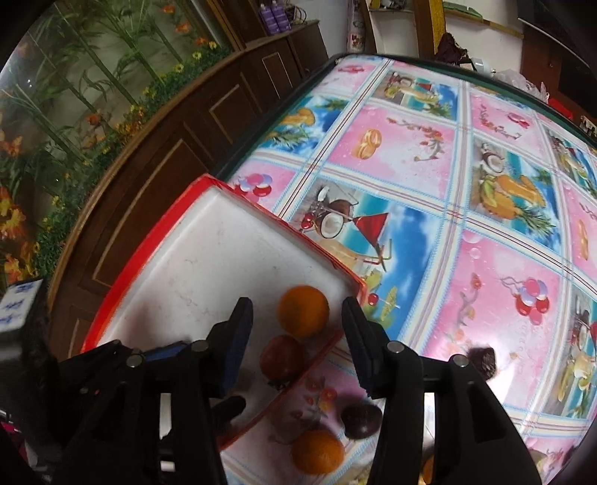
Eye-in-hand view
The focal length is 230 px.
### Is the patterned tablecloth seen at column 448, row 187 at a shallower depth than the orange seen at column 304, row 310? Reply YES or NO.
NO

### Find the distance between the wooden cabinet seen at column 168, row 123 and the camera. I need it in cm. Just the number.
70.3

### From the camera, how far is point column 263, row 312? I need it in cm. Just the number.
17.4

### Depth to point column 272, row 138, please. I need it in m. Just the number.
0.266

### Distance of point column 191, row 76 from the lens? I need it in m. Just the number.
0.721

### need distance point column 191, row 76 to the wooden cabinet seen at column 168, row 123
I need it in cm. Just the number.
26.4

